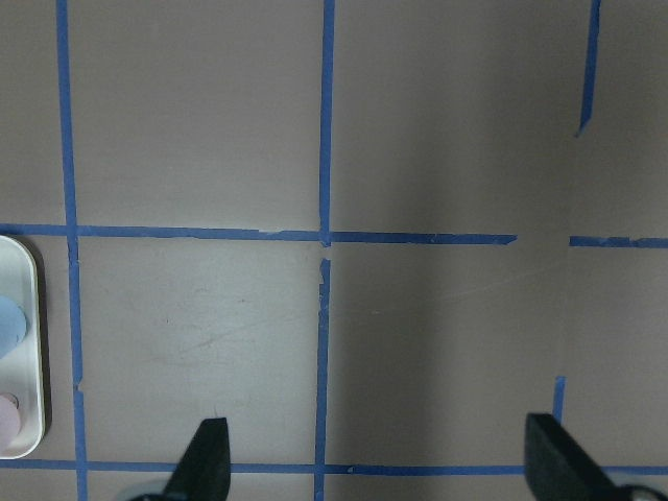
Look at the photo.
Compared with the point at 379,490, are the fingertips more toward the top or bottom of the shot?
Top.

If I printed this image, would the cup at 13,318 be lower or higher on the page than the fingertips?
Higher.

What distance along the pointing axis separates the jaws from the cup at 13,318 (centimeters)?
Around 28.3 cm.

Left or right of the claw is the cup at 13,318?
Left.

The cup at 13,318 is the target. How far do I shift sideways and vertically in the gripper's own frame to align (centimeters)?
31.6 cm left, then 3.7 cm down.

